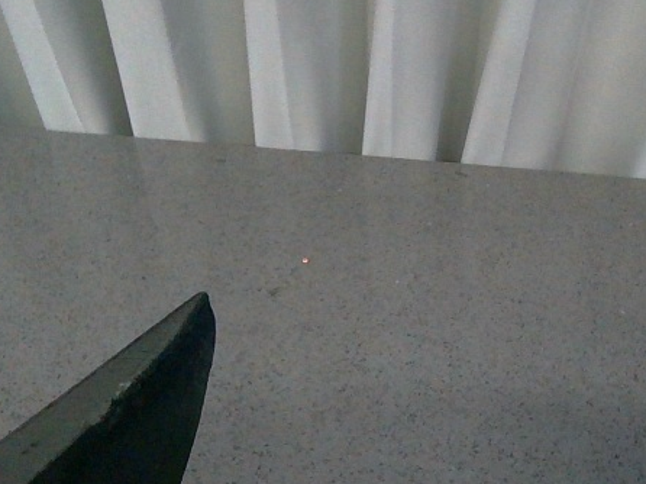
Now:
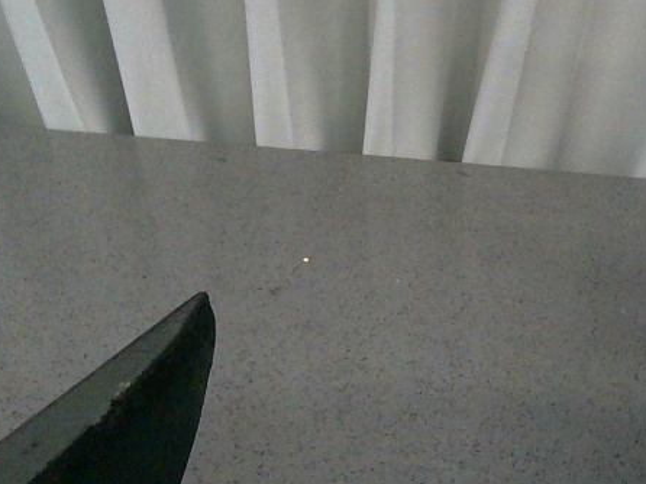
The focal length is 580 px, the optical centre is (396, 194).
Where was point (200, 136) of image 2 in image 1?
[199, 137]
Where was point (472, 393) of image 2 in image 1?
[471, 394]
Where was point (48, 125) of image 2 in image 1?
[47, 126]
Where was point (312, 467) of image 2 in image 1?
[310, 468]
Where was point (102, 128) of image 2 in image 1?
[101, 129]
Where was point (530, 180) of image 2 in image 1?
[530, 180]
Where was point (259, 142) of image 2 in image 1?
[259, 143]
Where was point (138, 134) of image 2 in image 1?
[137, 134]
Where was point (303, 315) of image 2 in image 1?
[302, 316]
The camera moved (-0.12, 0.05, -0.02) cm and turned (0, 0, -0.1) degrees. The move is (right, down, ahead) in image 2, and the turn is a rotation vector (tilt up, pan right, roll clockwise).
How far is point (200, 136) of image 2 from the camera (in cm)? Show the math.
In image 1: (199, 137)
Lens distortion: small
Corrected for the turn = (199, 137) rotated by (0, 0, 0.1) degrees = (199, 137)
Parallax in x = 199 - 200 = -1 px, too small to triangulate
Estimated depth: about 71.9 cm
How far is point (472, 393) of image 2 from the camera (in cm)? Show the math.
In image 1: (471, 394)
Lens distortion: small
Corrected for the turn = (471, 394) rotated by (0, 0, 0.1) degrees = (471, 394)
Parallax in x = 471 - 472 = -1 px, too small to triangulate
Estimated depth: about 40.4 cm
